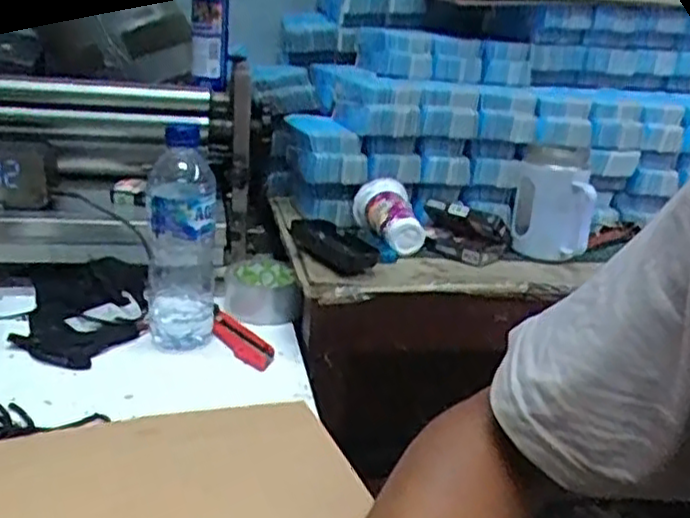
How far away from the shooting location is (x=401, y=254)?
0.82 meters

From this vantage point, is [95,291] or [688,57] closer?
[95,291]

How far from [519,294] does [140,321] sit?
0.40 m

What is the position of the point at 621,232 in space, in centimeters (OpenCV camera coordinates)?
(36.6, -3.5, 96.9)

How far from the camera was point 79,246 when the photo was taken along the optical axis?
81.1cm

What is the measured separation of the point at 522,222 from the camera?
2.830ft

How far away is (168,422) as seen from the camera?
1.669 ft

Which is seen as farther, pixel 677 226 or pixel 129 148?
pixel 129 148

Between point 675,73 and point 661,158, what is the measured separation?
0.747 feet

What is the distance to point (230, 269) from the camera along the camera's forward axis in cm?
84.7

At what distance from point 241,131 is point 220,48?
0.672ft

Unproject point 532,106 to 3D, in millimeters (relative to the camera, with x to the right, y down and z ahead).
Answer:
(239, -194, 931)

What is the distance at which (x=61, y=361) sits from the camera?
68.9cm

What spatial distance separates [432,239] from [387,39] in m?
0.35

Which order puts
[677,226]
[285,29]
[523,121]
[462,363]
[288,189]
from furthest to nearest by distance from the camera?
[285,29] → [288,189] → [523,121] → [462,363] → [677,226]

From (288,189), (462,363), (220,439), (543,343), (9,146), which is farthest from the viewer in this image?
(288,189)

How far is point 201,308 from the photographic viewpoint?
0.75 meters

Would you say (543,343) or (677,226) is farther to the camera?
(543,343)

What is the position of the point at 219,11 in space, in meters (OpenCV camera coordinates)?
(-0.173, -0.341, 1.008)

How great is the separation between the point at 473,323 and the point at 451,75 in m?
0.45

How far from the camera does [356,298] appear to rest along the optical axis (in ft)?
2.35

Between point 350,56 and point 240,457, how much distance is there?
2.625ft

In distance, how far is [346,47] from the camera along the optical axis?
3.771 feet
